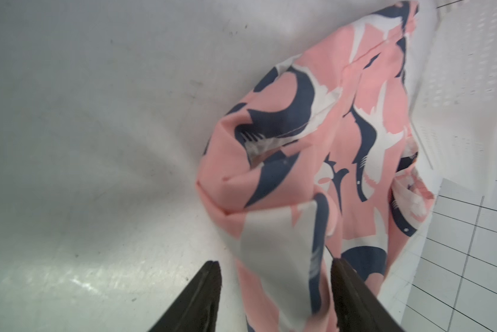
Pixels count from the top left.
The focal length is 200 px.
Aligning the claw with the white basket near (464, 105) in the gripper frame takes 0.262 m right and 0.022 m up.
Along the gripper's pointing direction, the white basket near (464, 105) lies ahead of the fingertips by 0.198 m.
